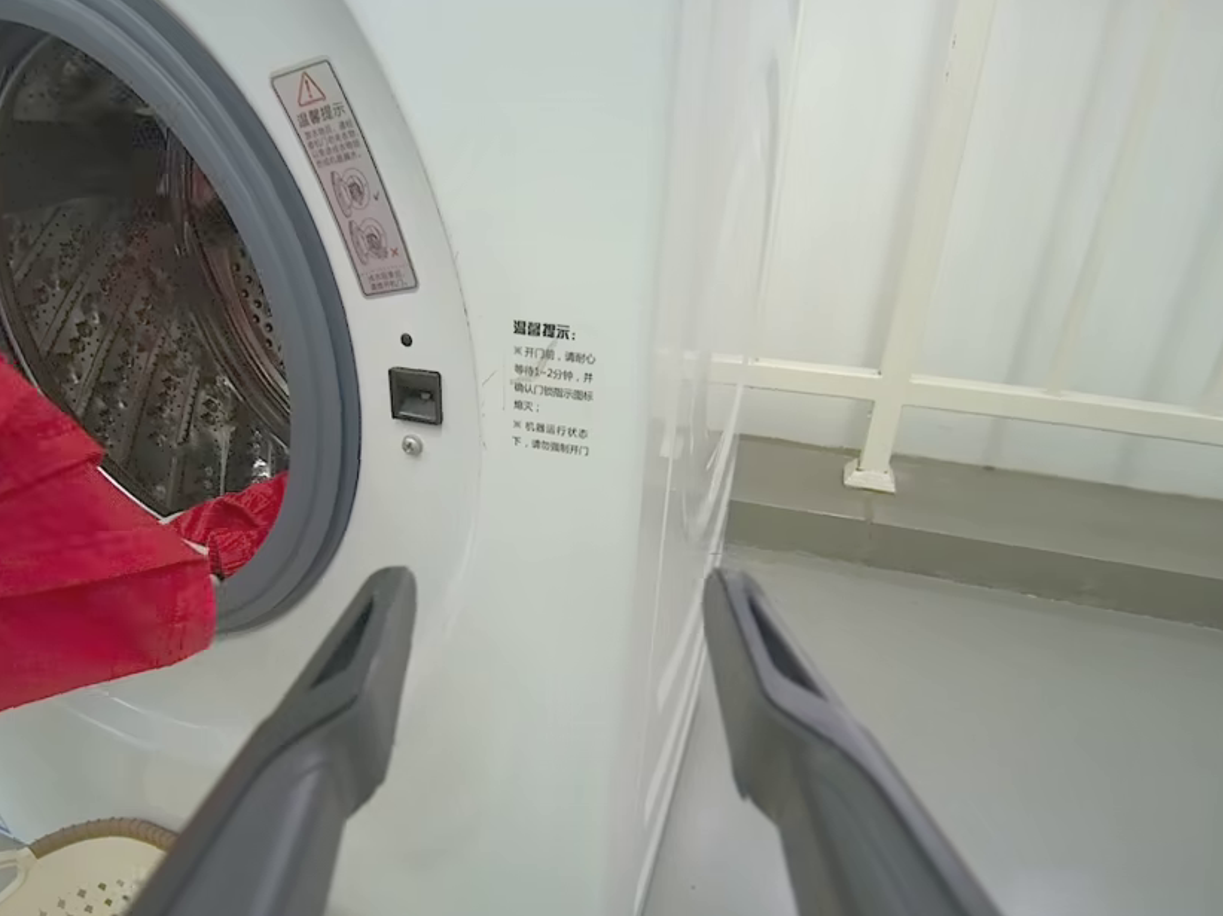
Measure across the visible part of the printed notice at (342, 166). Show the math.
Real size ≈ 8.1 cm
Edge pixels: (299, 67), (396, 290)
Apparent size = √((396 - 299)² + (290 - 67)²) = 243 px
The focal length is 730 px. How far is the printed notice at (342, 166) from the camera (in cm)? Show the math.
Depth = focal length · real size / apparent size = 730 · 8.1 / 243 = 24.3 cm
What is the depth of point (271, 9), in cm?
23.9
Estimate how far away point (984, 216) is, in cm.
86.8
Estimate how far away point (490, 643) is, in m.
0.30
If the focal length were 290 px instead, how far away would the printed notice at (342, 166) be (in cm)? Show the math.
Depth = focal length · real size / apparent size = 290 · 8.1 / 243 = 9.7 cm
